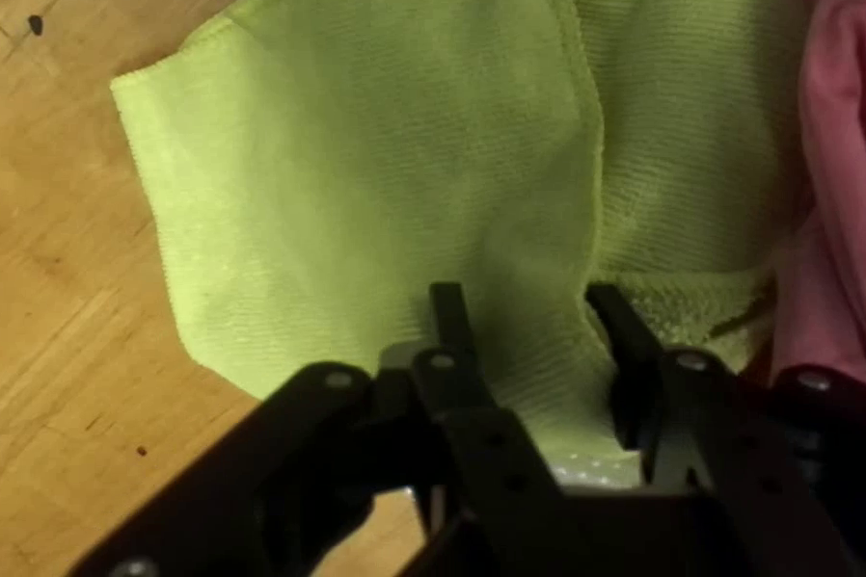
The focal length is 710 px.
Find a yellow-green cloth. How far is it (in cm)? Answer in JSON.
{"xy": [480, 108], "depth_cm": 18.1}
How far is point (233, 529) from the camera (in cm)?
8.7
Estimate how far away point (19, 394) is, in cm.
30.5
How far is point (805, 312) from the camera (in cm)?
15.9
